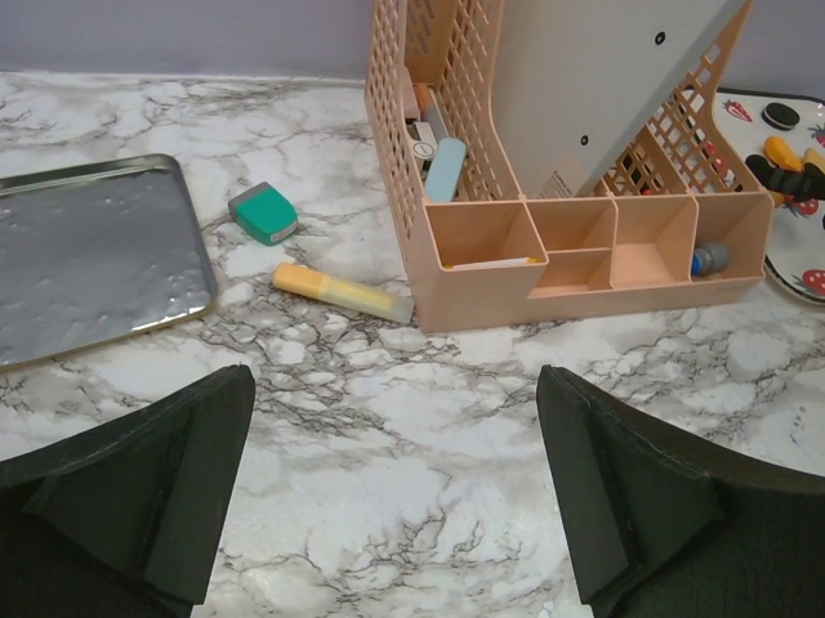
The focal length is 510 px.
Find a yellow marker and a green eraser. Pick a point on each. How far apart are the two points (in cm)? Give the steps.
Yellow marker: at (290, 277), depth ≈ 41.3 cm
Green eraser: at (262, 211), depth ≈ 44.4 cm
Gap in the image plane ≈ 6.9 cm
Depth gap = 44.4 − 41.3 = 3.1 cm
Straight-line distance = √(gap in the image plane² + depth gap²) = √(6.9² + 3.1²) = 7.6 cm
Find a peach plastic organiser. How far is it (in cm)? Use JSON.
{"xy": [611, 250], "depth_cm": 42.1}
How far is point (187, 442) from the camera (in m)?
0.11
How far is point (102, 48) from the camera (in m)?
0.53
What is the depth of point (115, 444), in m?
0.09
